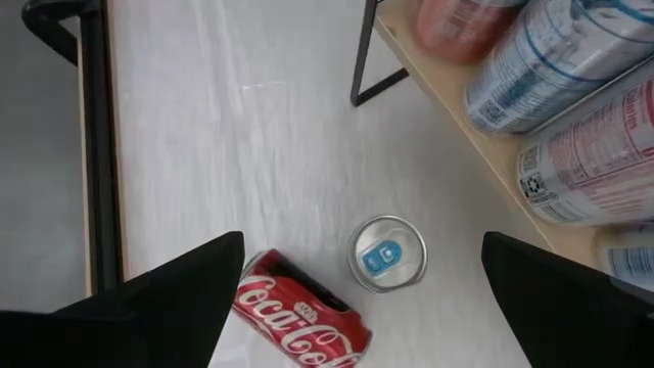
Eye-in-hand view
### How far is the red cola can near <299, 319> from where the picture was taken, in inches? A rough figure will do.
10 inches

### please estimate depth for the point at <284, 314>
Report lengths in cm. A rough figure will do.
27 centimetres

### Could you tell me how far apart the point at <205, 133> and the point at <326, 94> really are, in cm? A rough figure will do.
14 centimetres

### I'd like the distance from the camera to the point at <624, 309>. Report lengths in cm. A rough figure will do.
6 centimetres

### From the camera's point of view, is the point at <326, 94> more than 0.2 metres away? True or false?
true

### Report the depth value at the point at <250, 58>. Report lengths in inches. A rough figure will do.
15 inches

